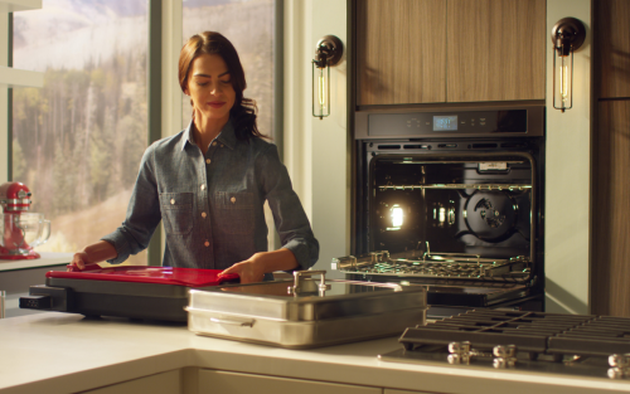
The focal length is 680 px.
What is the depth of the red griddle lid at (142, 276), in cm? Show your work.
Edge pixels: (53, 270), (236, 280)
Actual size ≈ 37.7 cm
Apparent size = √((236 - 53)² + (280 - 270)²) = 183 px
Depth = focal length · actual size / apparent size = 680 · 37.7 / 183 = 140.1 cm
